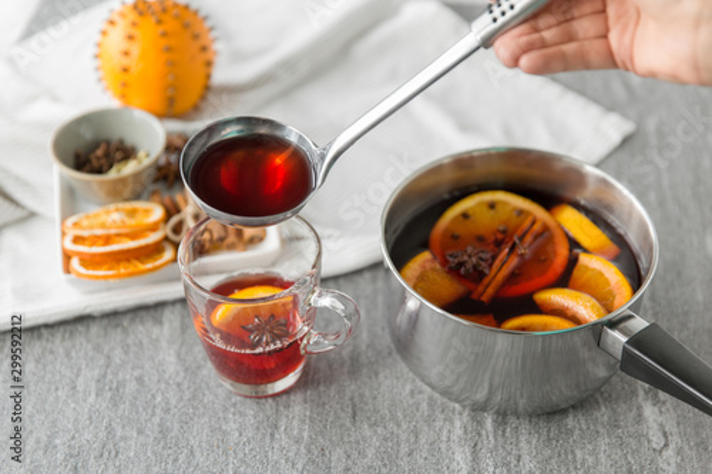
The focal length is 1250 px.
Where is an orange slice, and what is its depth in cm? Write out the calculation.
Position in the image: (497, 229)
Endpoints: (439, 219), (567, 261)
Size in pixels = √((567 − 439)² + (261 − 219)²) = 135 px
Real size ≈ 8.4 cm
Depth = focal length × real size ÷ size in pixels = 1250 × 8.4 ÷ 135 = 77.8 cm
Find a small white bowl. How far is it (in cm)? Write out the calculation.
Position in the image: (108, 131)
Endpoints: (54, 164), (164, 138)
Size in pixels = √((164 − 54)² + (164 − 138)²) = 113 px
Real size ≈ 8.0 cm
Depth = focal length × real size ÷ size in pixels = 1250 × 8.0 ÷ 113 = 88.5 cm
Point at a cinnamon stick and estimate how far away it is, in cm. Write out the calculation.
Position in the image: (509, 258)
Endpoints: (479, 299), (538, 219)
Size in pixels = √((538 − 479)² + (299 − 219)²) = 99 px
Real size ≈ 6.1 cm
Depth = focal length × real size ÷ size in pixels = 1250 × 6.1 ÷ 99 = 77.0 cm
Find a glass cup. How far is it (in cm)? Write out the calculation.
Position in the image: (259, 303)
Endpoints: (208, 218), (299, 376)
Size in pixels = √((299 − 208)² + (376 − 218)²) = 182 px
Real size ≈ 11.0 cm
Depth = focal length × real size ÷ size in pixels = 1250 × 11.0 ÷ 182 = 75.5 cm
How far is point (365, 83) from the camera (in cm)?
96.5
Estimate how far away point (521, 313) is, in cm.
73.4
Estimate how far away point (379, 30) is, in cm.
99.3
